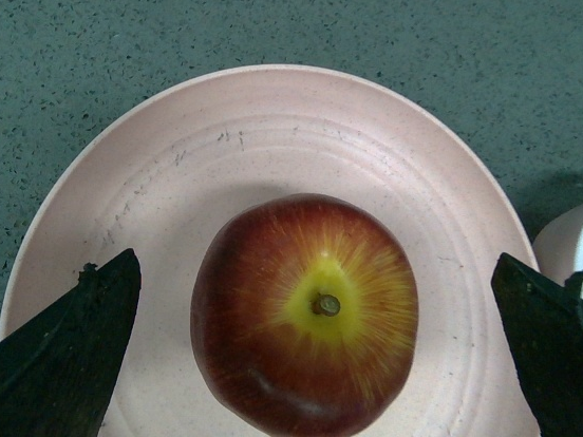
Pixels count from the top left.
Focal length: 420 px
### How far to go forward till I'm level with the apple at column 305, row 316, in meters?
Approx. 0.007 m.

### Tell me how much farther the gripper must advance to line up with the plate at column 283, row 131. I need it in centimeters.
It's 11.3 cm.

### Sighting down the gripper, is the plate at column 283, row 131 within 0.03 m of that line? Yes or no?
yes

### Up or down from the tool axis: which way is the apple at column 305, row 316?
You'd move down.

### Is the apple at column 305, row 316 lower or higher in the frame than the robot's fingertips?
The apple at column 305, row 316 is lower in the frame.

